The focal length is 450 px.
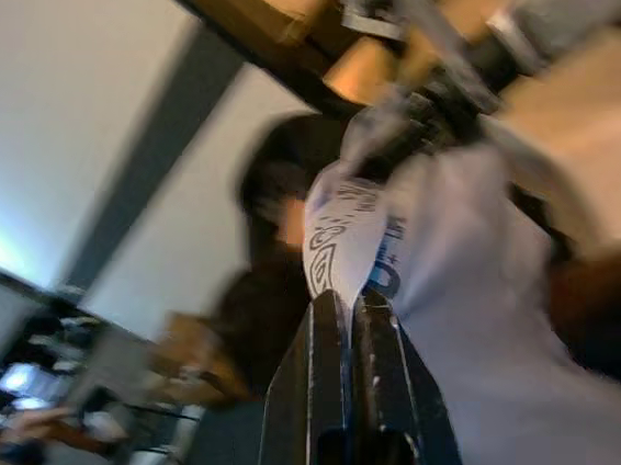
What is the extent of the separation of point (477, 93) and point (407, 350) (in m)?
0.27

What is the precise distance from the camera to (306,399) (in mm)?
71

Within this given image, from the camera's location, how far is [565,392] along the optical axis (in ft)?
0.54

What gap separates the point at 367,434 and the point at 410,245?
85 millimetres

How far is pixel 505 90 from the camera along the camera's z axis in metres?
0.30

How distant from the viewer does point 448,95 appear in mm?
305

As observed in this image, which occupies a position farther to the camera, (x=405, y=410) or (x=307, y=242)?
(x=307, y=242)

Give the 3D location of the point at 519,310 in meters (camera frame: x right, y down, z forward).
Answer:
(0.086, 0.032, 0.184)

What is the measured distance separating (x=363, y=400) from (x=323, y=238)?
0.07 m

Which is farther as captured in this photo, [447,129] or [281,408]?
[447,129]

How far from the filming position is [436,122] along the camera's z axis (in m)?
0.31

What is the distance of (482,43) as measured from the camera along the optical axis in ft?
0.97

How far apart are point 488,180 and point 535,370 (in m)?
0.11

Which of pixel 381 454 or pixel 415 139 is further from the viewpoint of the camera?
pixel 415 139

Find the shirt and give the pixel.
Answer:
[376,249]

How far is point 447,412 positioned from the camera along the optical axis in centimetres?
6.8

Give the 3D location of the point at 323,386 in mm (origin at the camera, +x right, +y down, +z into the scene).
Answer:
(2, 26, 74)

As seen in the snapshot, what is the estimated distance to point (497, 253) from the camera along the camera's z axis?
0.20 metres
